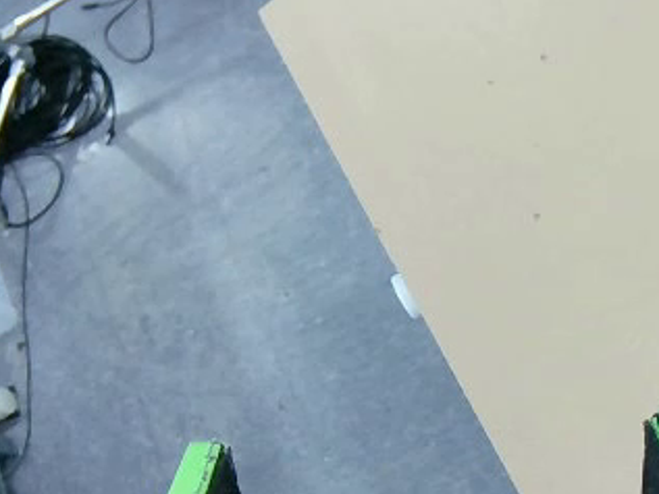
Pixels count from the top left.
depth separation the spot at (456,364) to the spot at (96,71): 1.38 m.
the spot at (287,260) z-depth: 1.41 m.
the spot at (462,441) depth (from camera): 1.19 m.
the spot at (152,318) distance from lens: 1.47 m.
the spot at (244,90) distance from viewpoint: 1.58 m.
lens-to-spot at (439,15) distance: 0.43 m.
